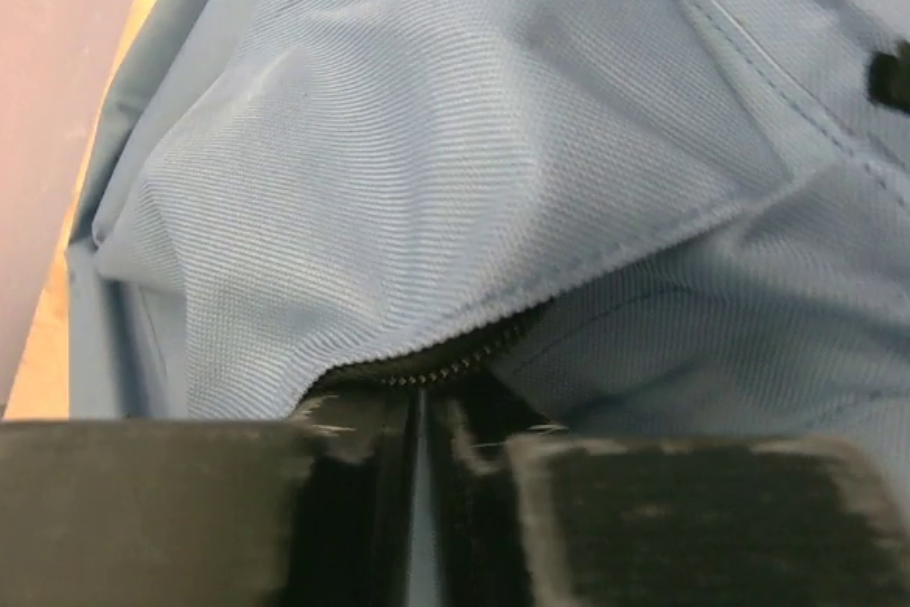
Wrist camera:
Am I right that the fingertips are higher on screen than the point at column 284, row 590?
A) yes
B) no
A
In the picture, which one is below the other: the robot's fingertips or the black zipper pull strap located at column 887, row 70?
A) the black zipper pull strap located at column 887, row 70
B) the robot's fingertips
B
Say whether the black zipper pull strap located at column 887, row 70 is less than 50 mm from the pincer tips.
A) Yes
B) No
B
